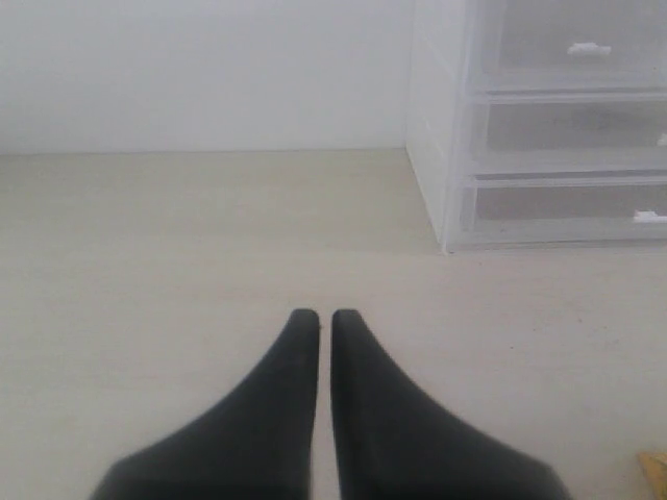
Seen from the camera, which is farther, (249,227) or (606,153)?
(249,227)

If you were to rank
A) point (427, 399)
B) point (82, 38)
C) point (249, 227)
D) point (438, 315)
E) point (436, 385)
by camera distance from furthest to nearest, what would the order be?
point (82, 38) → point (249, 227) → point (438, 315) → point (436, 385) → point (427, 399)

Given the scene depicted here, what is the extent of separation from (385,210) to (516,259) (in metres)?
0.145

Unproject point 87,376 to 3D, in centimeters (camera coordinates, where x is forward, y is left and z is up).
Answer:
(36.2, 17.1, -10.5)

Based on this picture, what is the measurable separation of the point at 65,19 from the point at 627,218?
0.641 m

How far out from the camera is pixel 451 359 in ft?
1.198

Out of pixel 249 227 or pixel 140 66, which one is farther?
pixel 140 66

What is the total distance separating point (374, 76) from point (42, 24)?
39.8cm

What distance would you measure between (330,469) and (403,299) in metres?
0.161

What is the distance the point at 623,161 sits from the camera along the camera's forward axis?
442 mm

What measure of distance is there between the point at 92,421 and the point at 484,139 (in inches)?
14.11

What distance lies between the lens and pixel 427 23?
0.522 metres

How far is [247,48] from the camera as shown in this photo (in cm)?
62.1

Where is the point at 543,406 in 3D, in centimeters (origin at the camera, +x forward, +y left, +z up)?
(33.0, -13.5, -11.5)

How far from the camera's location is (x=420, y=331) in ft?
1.281

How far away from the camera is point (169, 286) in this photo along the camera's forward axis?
447 millimetres

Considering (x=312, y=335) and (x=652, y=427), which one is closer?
(x=312, y=335)

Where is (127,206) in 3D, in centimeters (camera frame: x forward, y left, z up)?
(57.1, 22.6, 2.2)

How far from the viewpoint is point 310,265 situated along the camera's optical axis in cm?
46.8

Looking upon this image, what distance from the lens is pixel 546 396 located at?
0.337m

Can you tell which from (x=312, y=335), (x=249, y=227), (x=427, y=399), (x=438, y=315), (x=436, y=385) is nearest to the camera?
(x=427, y=399)

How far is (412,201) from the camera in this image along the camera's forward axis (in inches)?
22.22

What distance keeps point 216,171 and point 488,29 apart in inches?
14.74
